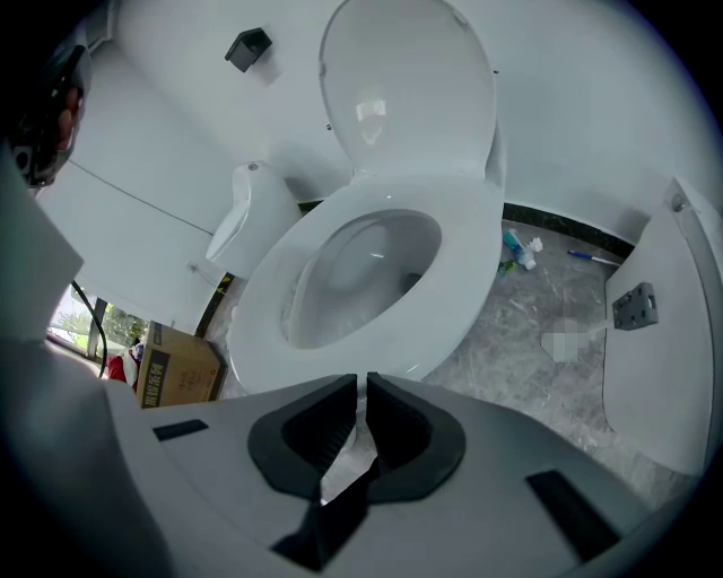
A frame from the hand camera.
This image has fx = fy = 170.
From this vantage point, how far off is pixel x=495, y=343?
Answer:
Approx. 45.5cm.
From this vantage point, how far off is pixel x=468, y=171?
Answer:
Approx. 25.6cm.
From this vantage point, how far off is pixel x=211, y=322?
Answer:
Approx. 125.3cm.
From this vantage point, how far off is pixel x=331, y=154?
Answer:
Approx. 74.6cm.
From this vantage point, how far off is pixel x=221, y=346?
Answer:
Approx. 102.8cm.
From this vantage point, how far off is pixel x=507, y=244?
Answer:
Approx. 53.7cm.
